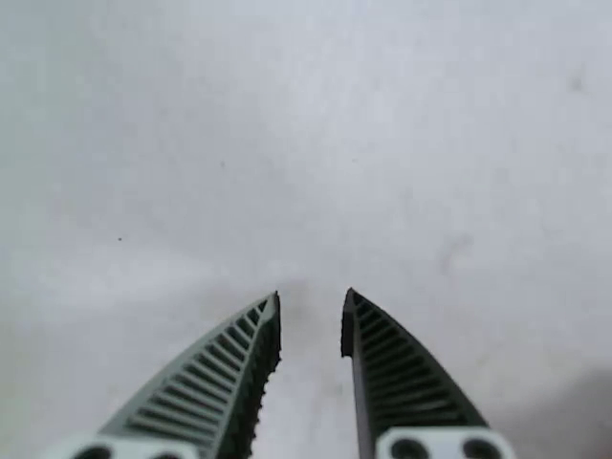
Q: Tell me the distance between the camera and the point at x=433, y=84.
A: 127mm
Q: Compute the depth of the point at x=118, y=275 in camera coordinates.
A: 133mm
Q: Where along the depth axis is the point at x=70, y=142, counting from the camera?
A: 125mm
